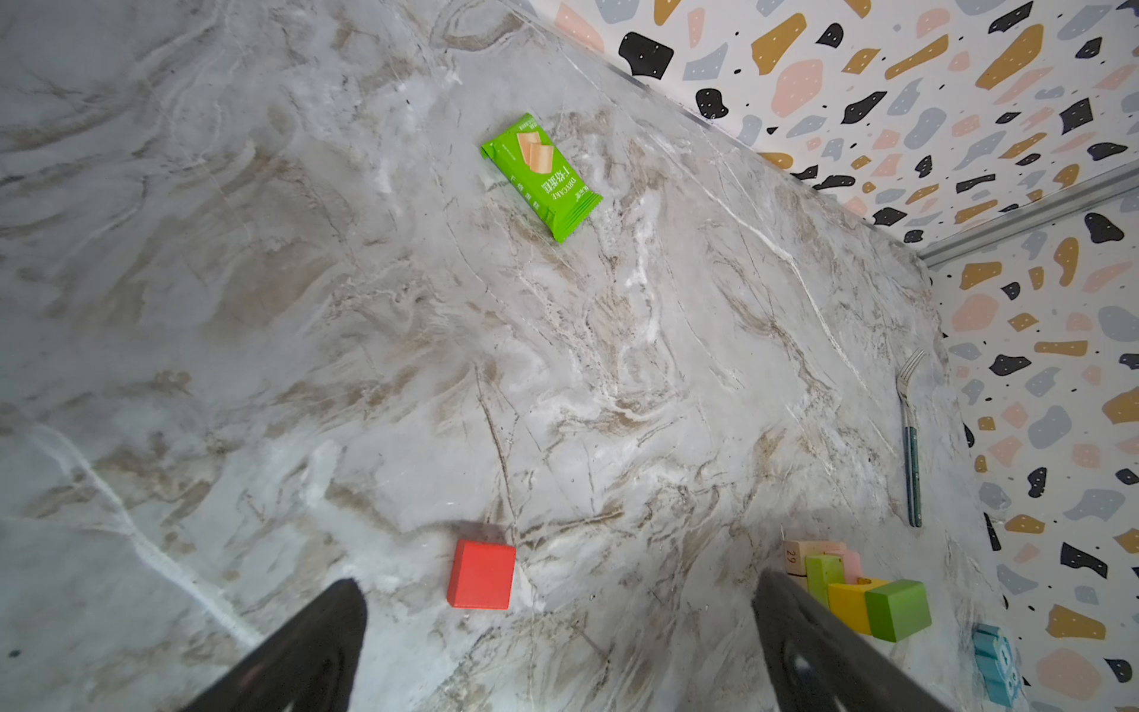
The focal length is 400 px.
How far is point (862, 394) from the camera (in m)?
0.484
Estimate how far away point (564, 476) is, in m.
0.265
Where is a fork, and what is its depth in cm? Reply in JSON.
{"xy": [919, 354], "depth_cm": 59.2}
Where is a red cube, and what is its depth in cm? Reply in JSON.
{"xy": [480, 587], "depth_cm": 21.1}
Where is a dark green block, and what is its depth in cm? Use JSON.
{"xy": [896, 601], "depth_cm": 29.3}
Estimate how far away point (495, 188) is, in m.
0.285
